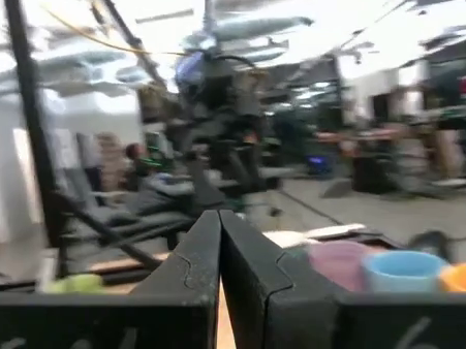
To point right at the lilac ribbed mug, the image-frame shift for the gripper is down.
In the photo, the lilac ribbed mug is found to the right of the gripper.
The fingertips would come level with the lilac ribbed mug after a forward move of 317mm.
